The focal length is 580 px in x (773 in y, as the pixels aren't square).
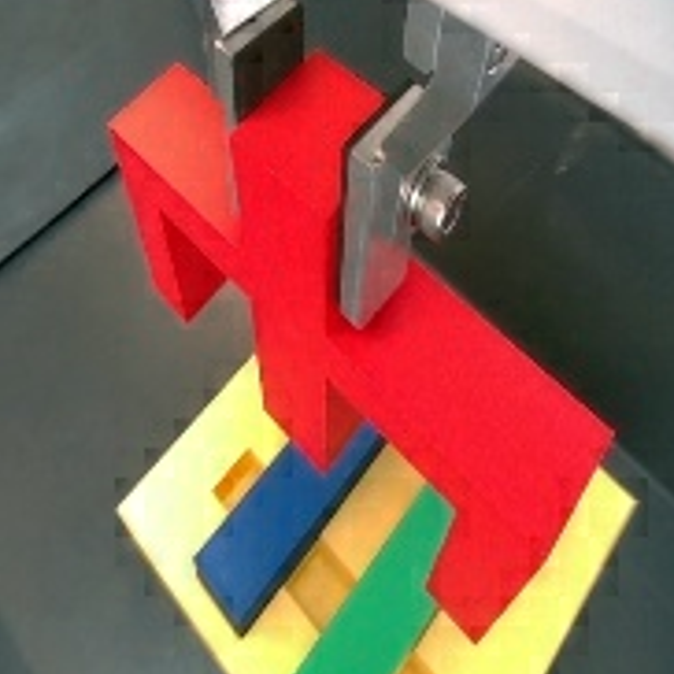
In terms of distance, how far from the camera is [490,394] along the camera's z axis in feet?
0.45

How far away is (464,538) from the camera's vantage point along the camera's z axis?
14.5cm

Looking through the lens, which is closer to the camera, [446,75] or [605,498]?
[446,75]

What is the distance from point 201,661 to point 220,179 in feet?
0.92

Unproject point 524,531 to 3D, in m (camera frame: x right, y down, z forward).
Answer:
(0.039, 0.031, 0.125)

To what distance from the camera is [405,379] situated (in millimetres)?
139

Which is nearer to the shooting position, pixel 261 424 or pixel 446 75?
pixel 446 75

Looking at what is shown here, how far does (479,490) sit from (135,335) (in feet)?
1.26

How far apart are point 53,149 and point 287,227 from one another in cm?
44.8

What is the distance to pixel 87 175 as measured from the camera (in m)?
0.51

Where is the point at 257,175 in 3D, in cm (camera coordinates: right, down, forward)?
(-1.8, -2.7, 13.1)

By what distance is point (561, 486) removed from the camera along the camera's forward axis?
129mm

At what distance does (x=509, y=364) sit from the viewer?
14.1 centimetres

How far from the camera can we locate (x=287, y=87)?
0.14 m

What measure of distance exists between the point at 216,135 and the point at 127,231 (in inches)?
14.27

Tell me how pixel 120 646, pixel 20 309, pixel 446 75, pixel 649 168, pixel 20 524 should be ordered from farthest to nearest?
pixel 20 309 → pixel 20 524 → pixel 120 646 → pixel 649 168 → pixel 446 75

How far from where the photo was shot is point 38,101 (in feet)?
1.60

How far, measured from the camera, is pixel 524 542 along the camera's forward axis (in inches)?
4.94

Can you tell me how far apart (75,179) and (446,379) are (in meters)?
0.46

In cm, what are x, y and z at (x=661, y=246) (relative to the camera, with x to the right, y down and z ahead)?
(18.7, -3.9, 35.3)

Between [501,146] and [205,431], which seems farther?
[501,146]

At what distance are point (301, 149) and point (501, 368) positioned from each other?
61 millimetres

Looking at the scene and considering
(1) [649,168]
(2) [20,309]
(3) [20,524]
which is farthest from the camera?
(2) [20,309]
